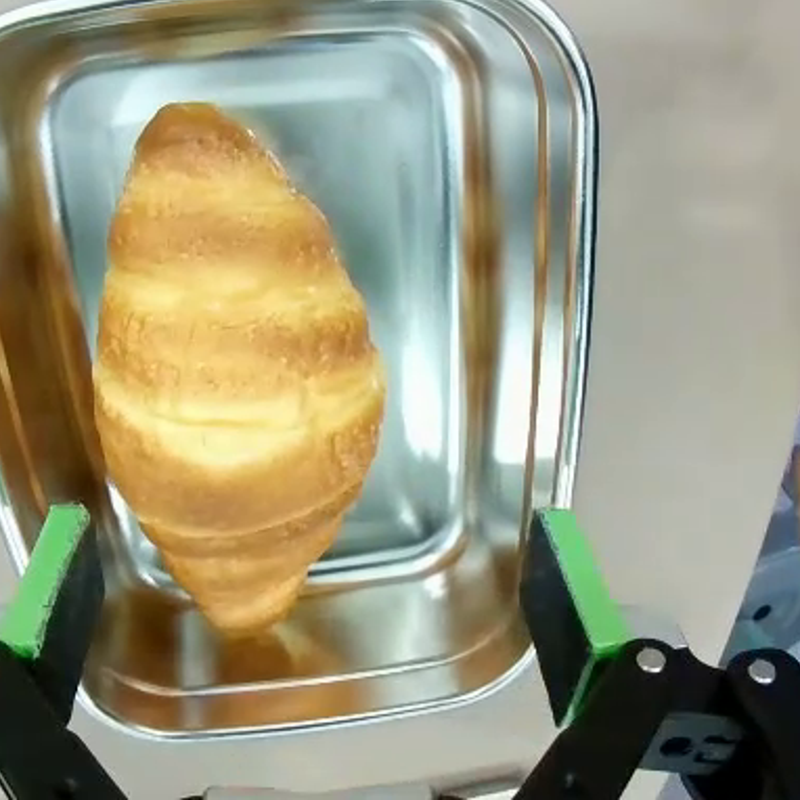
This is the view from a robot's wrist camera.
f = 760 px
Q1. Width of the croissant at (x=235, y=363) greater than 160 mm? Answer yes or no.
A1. No.

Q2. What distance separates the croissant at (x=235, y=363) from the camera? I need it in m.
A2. ~0.153 m.

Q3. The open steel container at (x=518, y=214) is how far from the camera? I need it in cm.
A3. ~16.1 cm.

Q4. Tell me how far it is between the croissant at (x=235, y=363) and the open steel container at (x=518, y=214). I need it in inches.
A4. ~2.7 in.

